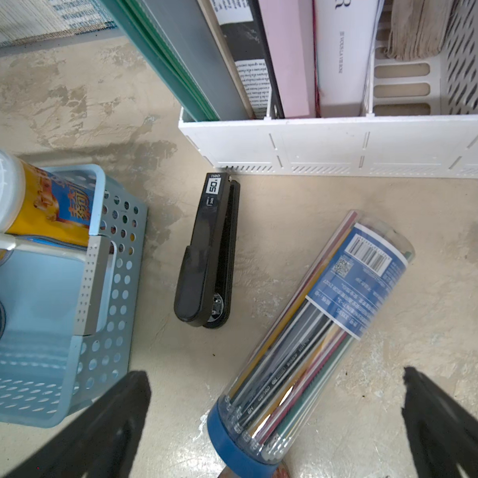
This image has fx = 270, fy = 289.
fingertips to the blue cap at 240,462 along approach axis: 4.2 centimetres
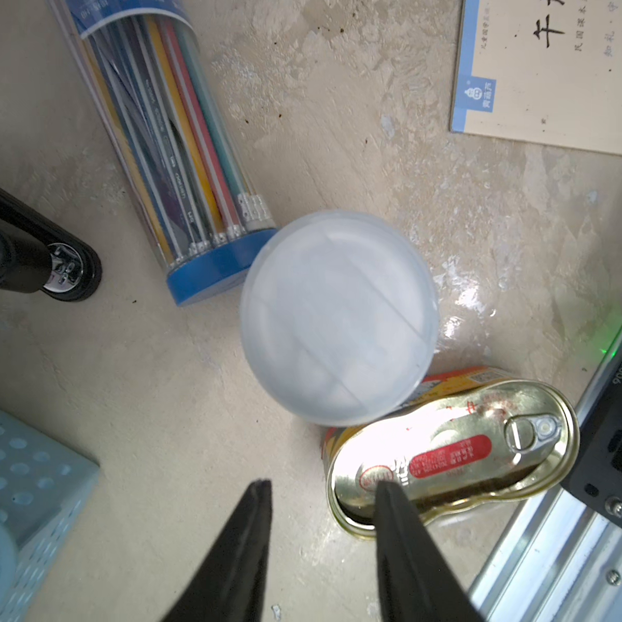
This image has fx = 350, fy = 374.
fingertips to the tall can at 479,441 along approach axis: 8.0 centimetres
